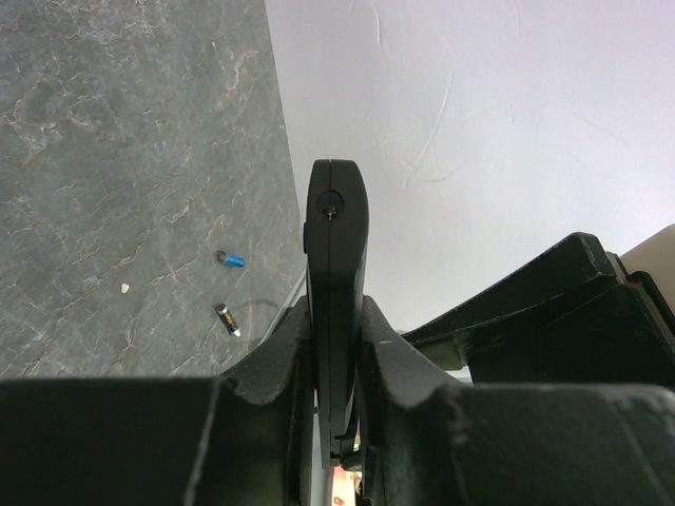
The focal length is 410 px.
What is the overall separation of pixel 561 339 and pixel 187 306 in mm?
272

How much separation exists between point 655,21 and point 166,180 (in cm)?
72.0

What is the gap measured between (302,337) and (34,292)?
16.8 cm

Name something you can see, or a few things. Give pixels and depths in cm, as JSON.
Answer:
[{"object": "slim black plastic remote control", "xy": [338, 227], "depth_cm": 8.9}]

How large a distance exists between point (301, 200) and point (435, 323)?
1.858ft

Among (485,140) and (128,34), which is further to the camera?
(485,140)

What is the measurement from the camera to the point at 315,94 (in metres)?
0.678

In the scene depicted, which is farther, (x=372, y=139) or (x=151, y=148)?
(x=372, y=139)

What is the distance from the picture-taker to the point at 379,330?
4.41 inches

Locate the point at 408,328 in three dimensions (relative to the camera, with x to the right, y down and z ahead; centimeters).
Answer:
(12.8, 14.7, 81.9)

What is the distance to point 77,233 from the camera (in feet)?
0.746

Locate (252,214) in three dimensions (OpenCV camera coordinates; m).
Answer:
(-0.110, -0.047, 0.496)

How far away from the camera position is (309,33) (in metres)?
0.648

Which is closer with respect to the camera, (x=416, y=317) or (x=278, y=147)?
(x=278, y=147)

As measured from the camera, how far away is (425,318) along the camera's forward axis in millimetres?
808

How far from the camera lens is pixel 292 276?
64.0 centimetres

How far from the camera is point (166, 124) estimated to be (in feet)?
1.065

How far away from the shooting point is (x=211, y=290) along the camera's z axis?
0.376m
